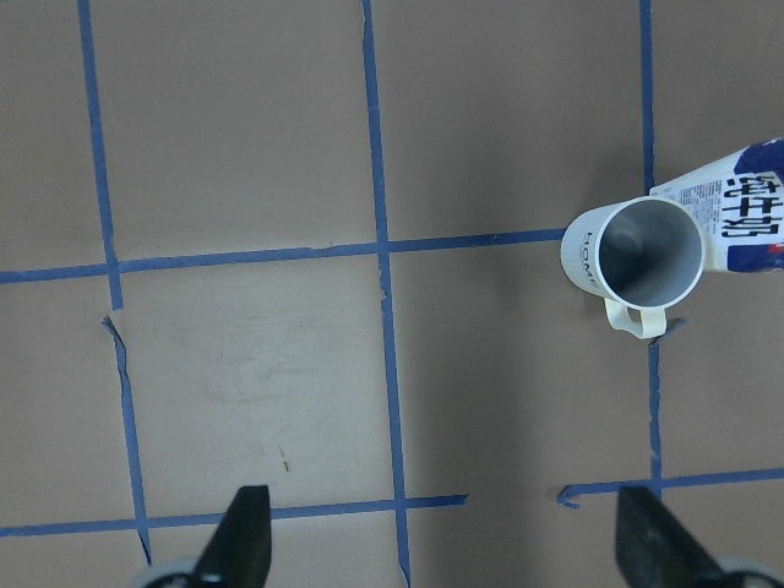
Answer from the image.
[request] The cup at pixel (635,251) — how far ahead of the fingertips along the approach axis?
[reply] 0.352 m
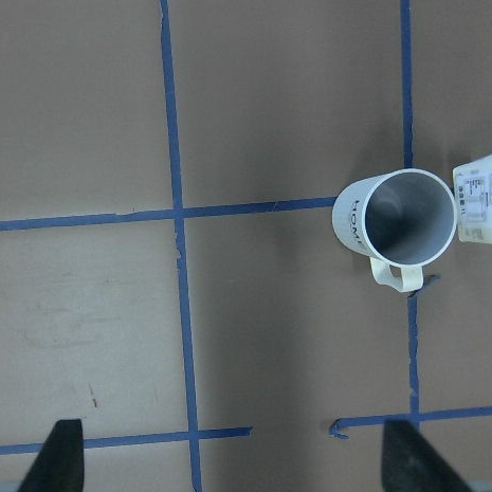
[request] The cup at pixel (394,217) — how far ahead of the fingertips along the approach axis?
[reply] 0.351 m
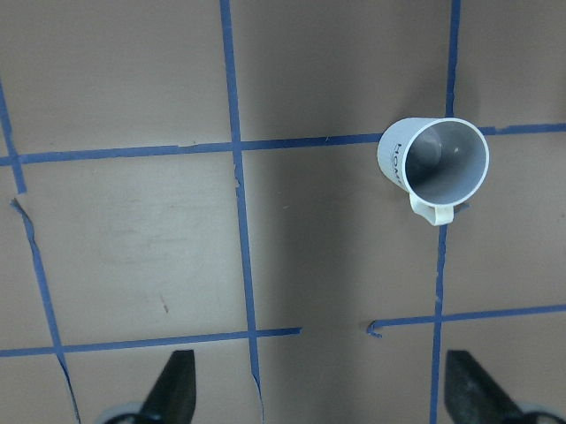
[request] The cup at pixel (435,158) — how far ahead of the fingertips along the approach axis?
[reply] 0.318 m
